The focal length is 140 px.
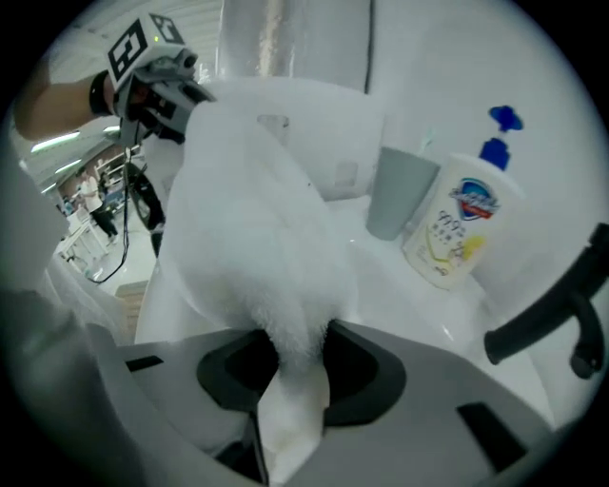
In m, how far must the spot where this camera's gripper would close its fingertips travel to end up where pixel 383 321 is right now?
0.089

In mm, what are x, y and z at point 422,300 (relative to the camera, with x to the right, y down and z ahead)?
(136, 61, 134)

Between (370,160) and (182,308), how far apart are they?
1.423 feet

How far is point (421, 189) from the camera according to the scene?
131 mm

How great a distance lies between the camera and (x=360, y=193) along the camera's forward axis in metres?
0.354

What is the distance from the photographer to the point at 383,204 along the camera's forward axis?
0.569 ft

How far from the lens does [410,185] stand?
0.442 feet

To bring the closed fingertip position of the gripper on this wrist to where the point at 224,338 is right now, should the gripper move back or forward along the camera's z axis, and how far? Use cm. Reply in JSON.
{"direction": "back", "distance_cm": 4.4}

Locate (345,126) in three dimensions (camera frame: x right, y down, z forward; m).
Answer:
(0.084, -0.249, 0.236)

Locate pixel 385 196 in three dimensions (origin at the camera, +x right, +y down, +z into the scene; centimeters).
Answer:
(10.4, -6.5, 16.4)

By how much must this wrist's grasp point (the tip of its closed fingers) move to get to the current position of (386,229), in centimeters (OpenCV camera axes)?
(12.5, -7.8, 8.3)

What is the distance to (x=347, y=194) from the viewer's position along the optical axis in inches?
13.62

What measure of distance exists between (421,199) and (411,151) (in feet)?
0.567

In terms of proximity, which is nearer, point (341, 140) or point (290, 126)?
point (290, 126)

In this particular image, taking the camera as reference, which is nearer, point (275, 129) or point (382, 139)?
point (275, 129)

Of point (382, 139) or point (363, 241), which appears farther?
point (382, 139)

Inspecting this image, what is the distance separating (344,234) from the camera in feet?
0.693

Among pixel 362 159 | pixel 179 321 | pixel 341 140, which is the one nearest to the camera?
pixel 179 321

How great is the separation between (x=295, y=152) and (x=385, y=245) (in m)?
0.235

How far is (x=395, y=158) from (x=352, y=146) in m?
0.186

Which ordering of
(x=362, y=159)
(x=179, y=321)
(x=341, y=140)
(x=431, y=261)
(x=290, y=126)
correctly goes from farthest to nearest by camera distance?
(x=362, y=159) → (x=341, y=140) → (x=290, y=126) → (x=431, y=261) → (x=179, y=321)

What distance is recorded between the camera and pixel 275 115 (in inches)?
7.73

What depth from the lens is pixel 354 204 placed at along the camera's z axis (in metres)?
0.275

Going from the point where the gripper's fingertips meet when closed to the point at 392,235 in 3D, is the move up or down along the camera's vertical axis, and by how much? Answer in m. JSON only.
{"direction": "up", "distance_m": 0.071}

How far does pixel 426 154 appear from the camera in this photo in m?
0.191

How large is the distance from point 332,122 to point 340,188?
149 millimetres

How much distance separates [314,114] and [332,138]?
0.195 ft
